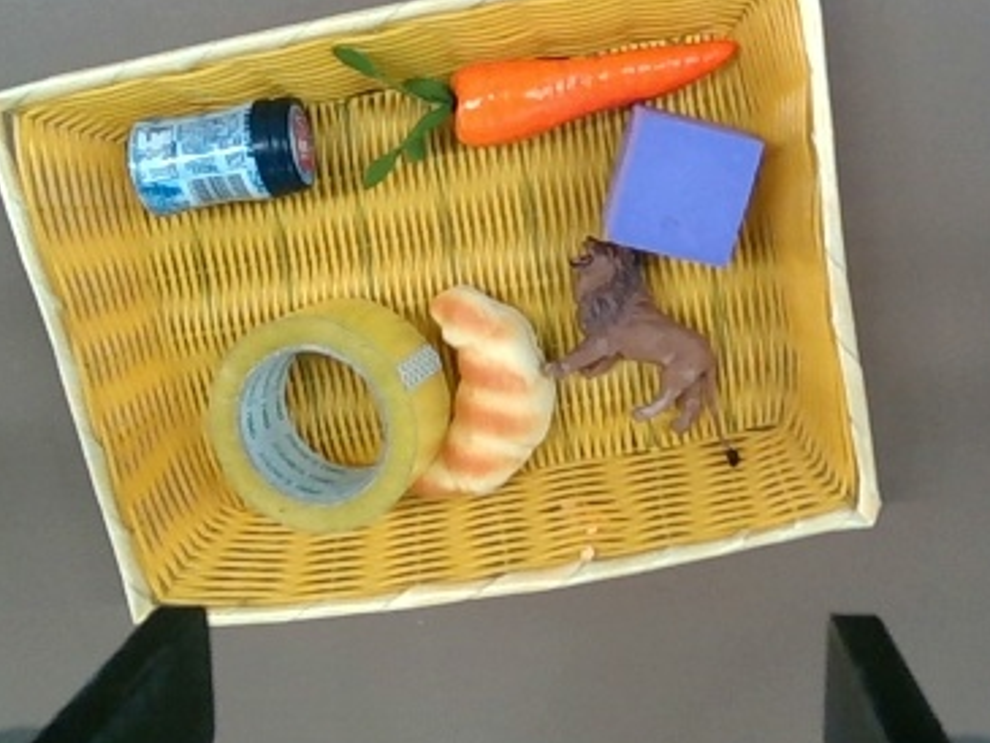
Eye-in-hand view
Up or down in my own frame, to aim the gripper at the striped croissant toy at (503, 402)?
down

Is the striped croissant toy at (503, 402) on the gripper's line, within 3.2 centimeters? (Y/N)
N.

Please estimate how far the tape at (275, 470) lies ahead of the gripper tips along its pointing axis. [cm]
36.3

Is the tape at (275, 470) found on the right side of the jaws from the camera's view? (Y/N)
N.

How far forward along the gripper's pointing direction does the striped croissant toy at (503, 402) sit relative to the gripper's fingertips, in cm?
36.6

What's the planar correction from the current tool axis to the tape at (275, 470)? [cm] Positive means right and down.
(-15.0, 9.2)

